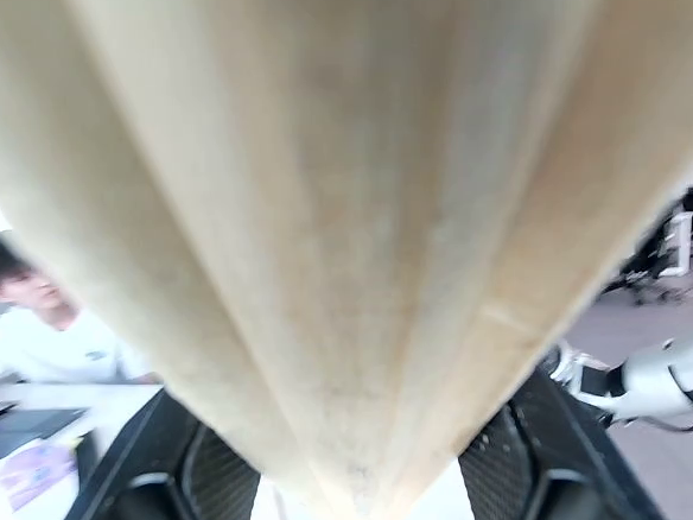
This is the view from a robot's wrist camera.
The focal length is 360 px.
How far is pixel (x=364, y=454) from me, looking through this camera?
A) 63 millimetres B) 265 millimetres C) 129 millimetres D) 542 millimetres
A)
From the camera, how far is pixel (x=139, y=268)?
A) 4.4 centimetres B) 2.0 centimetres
A)
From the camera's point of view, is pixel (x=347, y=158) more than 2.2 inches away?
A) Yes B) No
B)
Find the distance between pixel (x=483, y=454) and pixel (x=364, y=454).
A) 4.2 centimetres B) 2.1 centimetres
B)
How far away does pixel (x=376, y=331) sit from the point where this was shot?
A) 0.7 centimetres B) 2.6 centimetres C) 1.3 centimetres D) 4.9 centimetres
D)
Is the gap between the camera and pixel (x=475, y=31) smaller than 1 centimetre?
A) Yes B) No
B)
